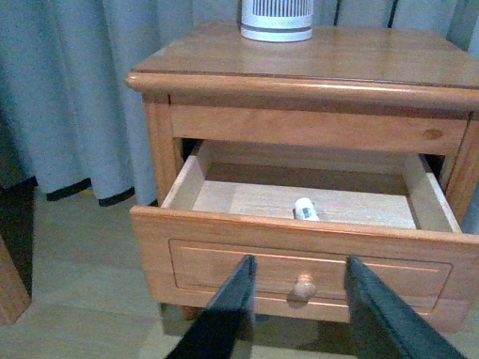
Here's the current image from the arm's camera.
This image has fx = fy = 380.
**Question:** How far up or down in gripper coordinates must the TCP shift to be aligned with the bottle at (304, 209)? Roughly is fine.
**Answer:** Down: 21 cm

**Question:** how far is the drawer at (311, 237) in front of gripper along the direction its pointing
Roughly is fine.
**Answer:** 22 cm

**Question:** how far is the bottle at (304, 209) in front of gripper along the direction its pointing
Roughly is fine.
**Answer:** 36 cm

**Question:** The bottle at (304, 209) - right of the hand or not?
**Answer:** Yes

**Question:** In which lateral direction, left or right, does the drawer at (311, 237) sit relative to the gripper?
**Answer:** Right

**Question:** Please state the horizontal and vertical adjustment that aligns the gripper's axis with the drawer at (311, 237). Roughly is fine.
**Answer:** Right: 4 cm, down: 16 cm

